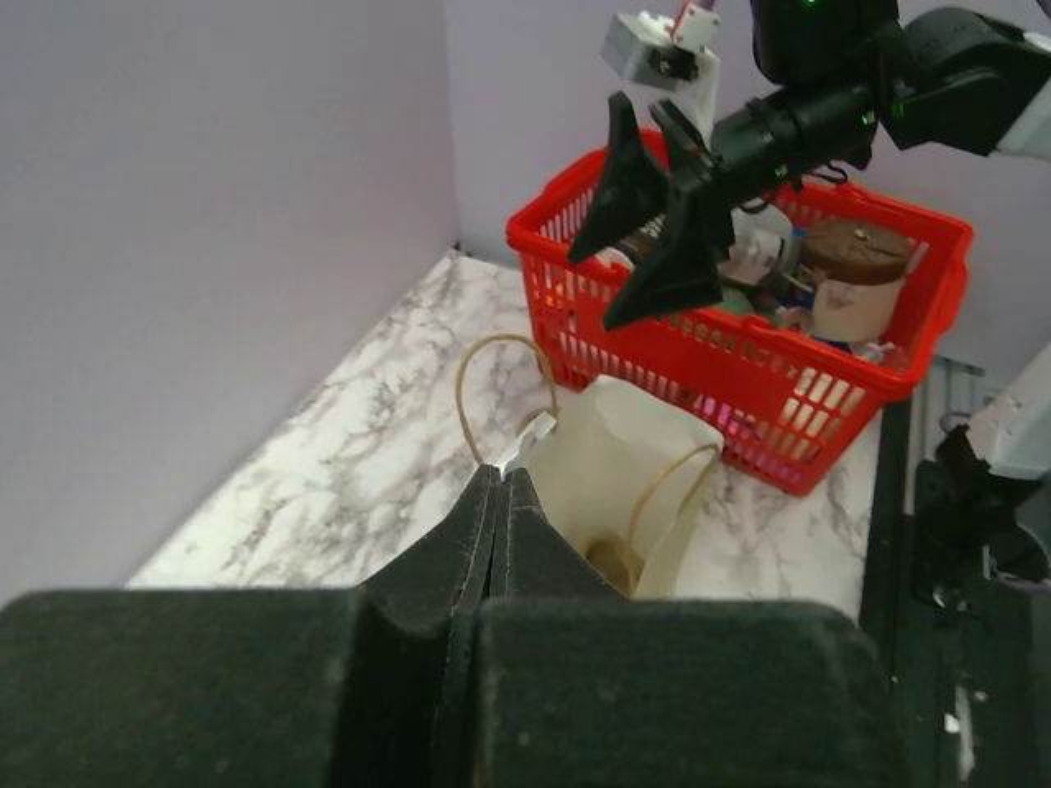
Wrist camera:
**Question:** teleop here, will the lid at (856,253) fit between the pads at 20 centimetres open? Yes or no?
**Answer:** yes

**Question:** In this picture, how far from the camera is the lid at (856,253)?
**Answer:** approximately 711 millimetres

